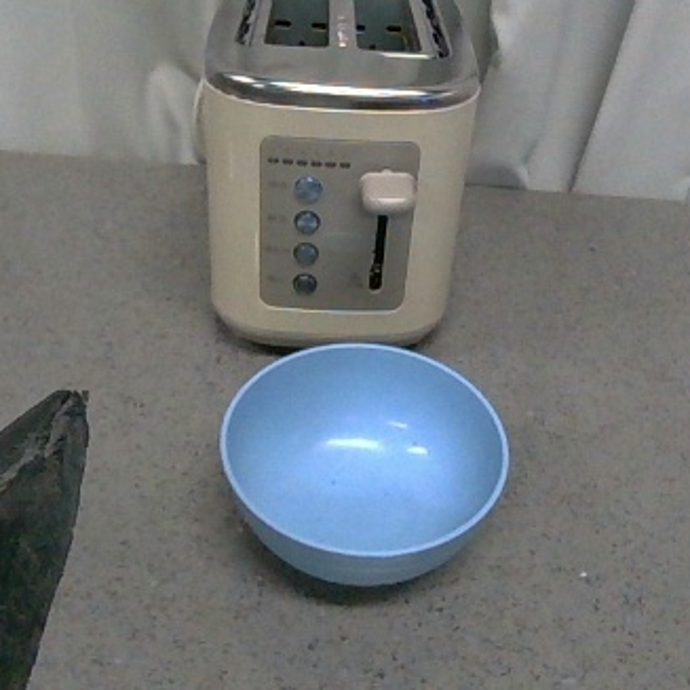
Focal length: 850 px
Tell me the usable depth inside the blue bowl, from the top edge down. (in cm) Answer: 5.5
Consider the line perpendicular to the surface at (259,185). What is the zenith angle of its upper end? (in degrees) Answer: 90
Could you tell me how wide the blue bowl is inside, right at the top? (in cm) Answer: 13.0
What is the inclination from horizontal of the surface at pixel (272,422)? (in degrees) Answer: 64
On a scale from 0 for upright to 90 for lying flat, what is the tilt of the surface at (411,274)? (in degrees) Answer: 2
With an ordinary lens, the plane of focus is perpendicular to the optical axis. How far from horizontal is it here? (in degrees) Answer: 52
